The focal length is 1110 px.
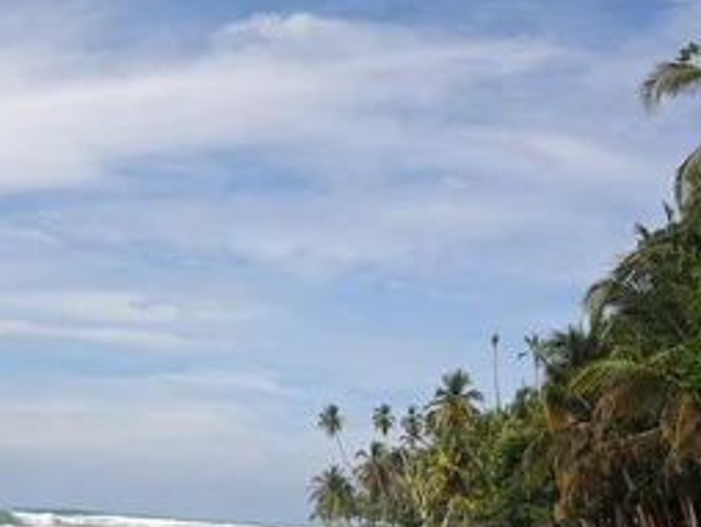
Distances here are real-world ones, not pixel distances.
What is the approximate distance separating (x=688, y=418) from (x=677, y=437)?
0.60m

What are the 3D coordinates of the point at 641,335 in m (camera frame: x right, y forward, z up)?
(7.27, 28.02, -1.77)

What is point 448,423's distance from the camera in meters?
63.8

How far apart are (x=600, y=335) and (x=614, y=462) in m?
4.93

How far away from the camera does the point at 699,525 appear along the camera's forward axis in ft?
115

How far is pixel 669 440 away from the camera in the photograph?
24174 millimetres

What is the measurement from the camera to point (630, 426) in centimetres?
3170

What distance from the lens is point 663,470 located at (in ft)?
94.3

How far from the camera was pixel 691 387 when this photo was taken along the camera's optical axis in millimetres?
18099

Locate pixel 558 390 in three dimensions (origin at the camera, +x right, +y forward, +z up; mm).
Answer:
(7205, 38848, -4375)

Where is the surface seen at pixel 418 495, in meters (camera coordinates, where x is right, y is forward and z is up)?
(4.70, 78.60, -16.21)

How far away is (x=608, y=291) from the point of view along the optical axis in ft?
104

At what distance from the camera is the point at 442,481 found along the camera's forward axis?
2422 inches

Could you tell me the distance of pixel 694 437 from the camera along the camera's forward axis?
71.6ft
